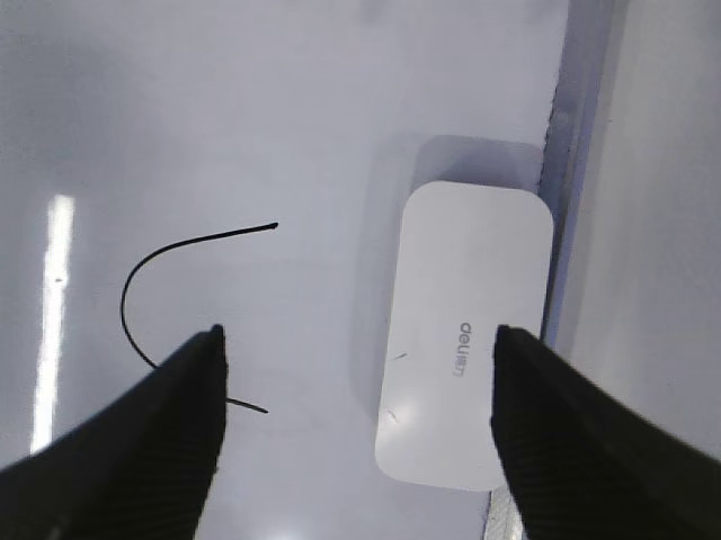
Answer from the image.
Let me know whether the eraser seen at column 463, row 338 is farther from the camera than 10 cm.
Yes
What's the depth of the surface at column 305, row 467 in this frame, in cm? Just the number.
27.2
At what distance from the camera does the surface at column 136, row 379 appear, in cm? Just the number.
27.1
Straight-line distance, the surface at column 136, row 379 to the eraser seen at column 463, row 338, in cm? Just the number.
16.0
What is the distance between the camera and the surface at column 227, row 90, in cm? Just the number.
24.6
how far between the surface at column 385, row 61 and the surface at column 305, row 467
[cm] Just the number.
19.5
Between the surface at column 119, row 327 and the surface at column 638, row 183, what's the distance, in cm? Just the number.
24.9
